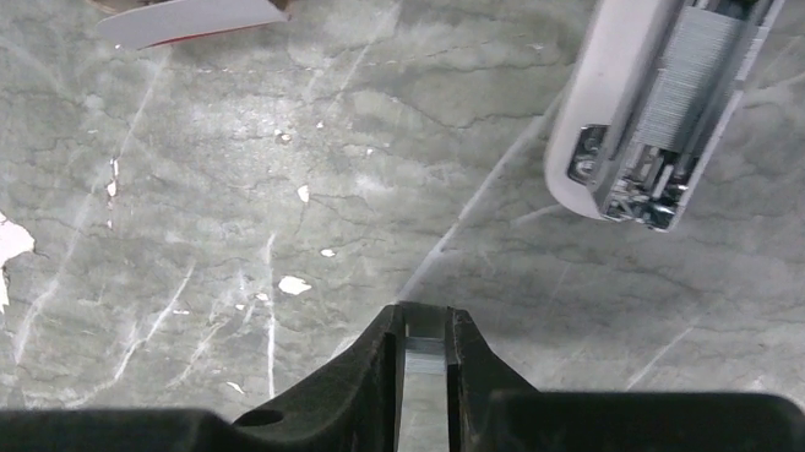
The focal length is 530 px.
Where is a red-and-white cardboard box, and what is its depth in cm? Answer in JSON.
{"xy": [141, 25], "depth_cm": 9.7}
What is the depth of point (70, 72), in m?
0.121
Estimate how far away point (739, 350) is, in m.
0.158
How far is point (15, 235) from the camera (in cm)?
14.3
